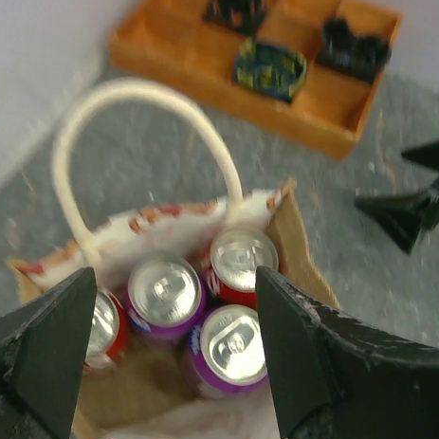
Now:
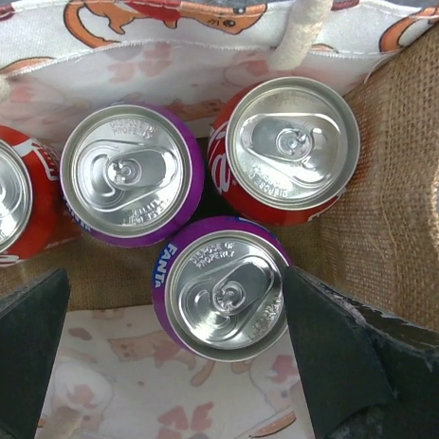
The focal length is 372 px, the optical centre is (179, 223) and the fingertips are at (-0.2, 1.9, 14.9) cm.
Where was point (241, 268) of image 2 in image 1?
[239, 325]
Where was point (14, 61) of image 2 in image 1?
[105, 247]
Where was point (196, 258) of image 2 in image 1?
[214, 327]
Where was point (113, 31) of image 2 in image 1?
[149, 225]
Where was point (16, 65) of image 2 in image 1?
[105, 249]
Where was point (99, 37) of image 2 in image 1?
[142, 229]
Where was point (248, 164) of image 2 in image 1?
[226, 273]
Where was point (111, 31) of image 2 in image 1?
[149, 225]
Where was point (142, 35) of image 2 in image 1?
[162, 224]
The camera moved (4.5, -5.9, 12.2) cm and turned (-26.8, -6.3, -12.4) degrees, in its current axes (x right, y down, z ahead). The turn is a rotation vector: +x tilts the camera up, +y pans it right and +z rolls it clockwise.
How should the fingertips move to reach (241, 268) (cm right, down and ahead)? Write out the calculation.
In image 1: (239, 325)
Lens distortion: small
With the camera's turn undone = (239, 325) rotated by (26.8, 6.3, 12.4) degrees = (276, 164)
Parallax in y = 164 - 268 = -104 px
Pixels from centre = 164 - 223 = -59 px
Depth = (focal length · move down - pixels from centre · move ahead) / parallax = (372 · (-5.9) - (-59) · 12.2) / (-104) = (-2194.8 - (-719.8)) / (-104) = -1475 / (-104) = 14.2 cm
Right of the camera = (x - centre x) · depth / focal length = (241 - 179) · 14.2 / 372 = 2.4 cm
Down from the camera = (y - centre y) · depth / focal length = (268 - 223) · 14.2 / 372 = 1.7 cm
Offset = (right, down, depth) - fingertips = (2.4, 1.7, 14.2) - (-0.2, 1.9, 14.9) = (2.6, -0.2, -0.7) cm
If I closed now, would that point be between the fingertips? maybe
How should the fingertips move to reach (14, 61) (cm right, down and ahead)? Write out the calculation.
In image 1: (105, 247)
Lens distortion: small
With the camera's turn undone = (105, 247) rotated by (26.8, 6.3, 12.4) degrees = (159, 53)
Parallax in x = 159 - 14 = 145 px
Pixels from centre = 159 - 179 = -20 px
Depth = (focal length · move right - pixels from centre · move ahead) / parallax = (372 · 4.5 - (-20) · 12.2) / 145 = (1674 - (-244)) / 145 = 1918 / 145 = 13.2 cm
Right of the camera ≈ -5.9 cm
Down from the camera ≈ -5.9 cm
Offset = (right, down, depth) - fingertips = (-5.9, -5.9, 13.2) - (-0.2, 1.9, 14.9) = (-5.7, -7.8, -1.7) cm
If I closed now, would that point be between the fingertips? no
